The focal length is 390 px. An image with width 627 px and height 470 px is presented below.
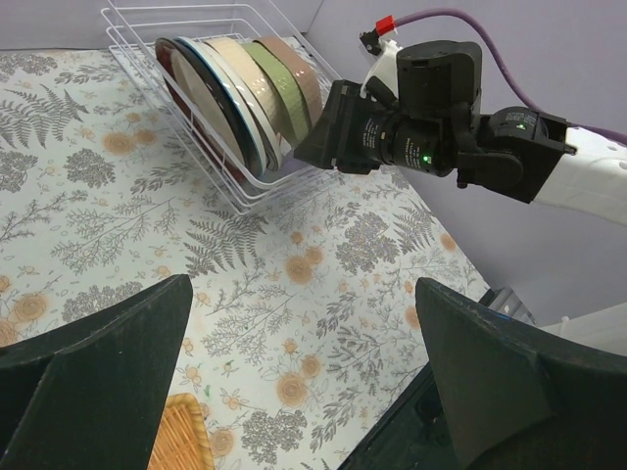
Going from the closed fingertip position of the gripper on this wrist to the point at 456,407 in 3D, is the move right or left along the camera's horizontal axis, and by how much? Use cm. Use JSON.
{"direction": "right", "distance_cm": 4.5}

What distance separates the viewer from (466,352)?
103mm

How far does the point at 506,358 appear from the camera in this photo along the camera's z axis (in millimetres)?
83

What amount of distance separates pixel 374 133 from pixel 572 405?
37.4cm

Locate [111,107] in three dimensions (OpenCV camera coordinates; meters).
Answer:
(-0.288, -0.194, 0.563)

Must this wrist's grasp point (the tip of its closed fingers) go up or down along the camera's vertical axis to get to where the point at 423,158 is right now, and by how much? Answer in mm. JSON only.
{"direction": "up", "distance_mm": 97}

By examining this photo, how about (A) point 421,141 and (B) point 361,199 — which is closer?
(A) point 421,141

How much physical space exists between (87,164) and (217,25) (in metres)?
0.411

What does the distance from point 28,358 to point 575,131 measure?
408 mm

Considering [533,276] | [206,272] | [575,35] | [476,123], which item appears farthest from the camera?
[533,276]

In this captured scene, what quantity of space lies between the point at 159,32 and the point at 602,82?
71.9cm

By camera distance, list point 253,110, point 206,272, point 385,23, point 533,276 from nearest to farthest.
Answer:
point 385,23, point 253,110, point 206,272, point 533,276

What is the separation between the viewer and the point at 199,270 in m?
0.506

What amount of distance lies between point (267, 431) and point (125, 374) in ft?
1.322

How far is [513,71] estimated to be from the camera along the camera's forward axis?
0.642 meters

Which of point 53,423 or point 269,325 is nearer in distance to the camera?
point 53,423

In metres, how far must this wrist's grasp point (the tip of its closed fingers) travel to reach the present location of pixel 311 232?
0.479

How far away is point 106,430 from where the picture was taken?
87 mm

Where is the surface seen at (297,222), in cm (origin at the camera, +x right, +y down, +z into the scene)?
(-1.4, -2.5, 62.3)

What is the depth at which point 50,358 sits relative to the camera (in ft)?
0.227

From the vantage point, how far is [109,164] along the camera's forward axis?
517 millimetres

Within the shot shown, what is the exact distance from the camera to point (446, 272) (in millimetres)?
738

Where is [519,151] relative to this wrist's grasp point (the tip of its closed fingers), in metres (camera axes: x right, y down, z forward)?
(0.186, -0.093, 0.180)

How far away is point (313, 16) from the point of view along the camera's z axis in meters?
0.884

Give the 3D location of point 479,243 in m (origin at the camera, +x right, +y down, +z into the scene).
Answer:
(0.366, 0.010, 0.806)

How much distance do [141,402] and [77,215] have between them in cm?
43.5

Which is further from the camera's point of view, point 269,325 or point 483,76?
point 483,76
